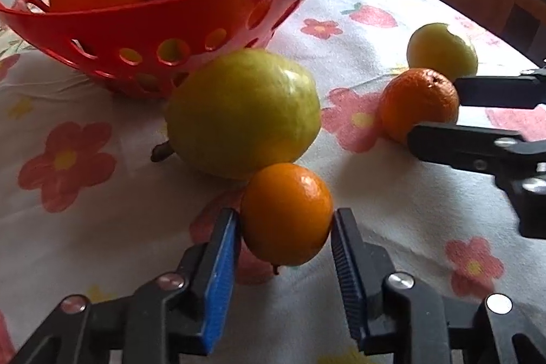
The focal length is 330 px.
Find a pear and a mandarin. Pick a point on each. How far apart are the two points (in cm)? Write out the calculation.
Pear: at (244, 111), depth ≈ 12.5 cm
Mandarin: at (287, 214), depth ≈ 11.0 cm
Gap across the image ≈ 3.9 cm
Depth gap = 12.5 - 11.0 = 1.5 cm
Straight-line distance = √(gap across the image² + depth gap²) = √(3.9² + 1.5²) = 4.2 cm
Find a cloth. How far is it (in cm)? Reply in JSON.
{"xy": [19, 239], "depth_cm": 12.3}
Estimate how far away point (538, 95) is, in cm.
14.1
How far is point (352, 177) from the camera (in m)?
0.16
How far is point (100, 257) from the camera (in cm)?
12.5
